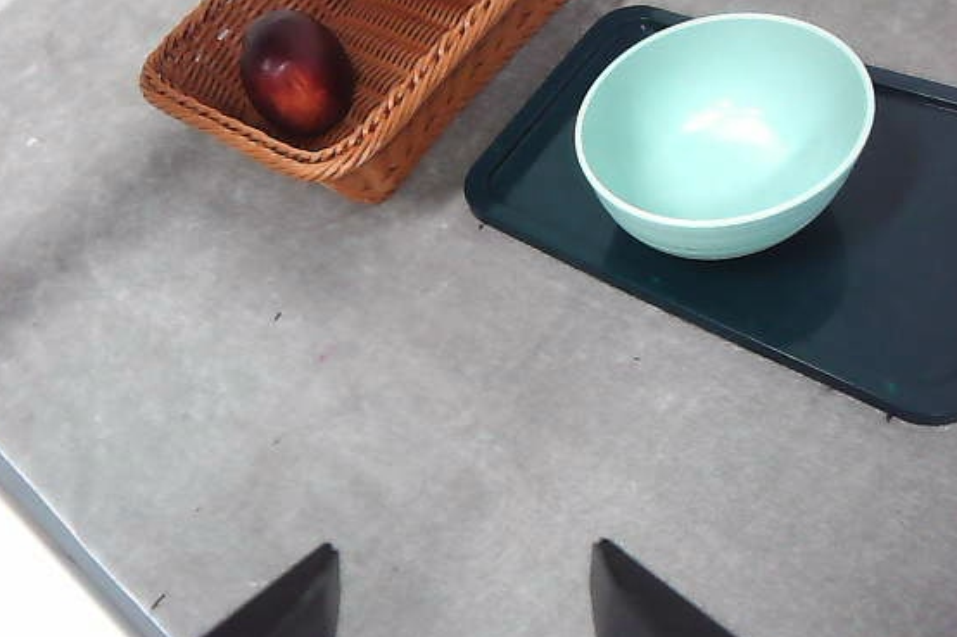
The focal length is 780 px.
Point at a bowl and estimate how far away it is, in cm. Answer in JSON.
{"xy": [721, 132], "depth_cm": 38.7}
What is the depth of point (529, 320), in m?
0.382
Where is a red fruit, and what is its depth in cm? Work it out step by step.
Pixel: (296, 64)
Opposite edges: (258, 109), (333, 34)
Span in pixels = √((333 - 258)² + (109 - 34)²) = 106 px
Real span ≈ 6.0 cm
Distance from the camera = focal length · real span / span in pixels = 780 · 6.0 / 106 = 44.2 cm
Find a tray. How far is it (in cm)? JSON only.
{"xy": [874, 304], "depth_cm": 33.1}
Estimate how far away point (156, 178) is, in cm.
51.8
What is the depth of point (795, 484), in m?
0.309
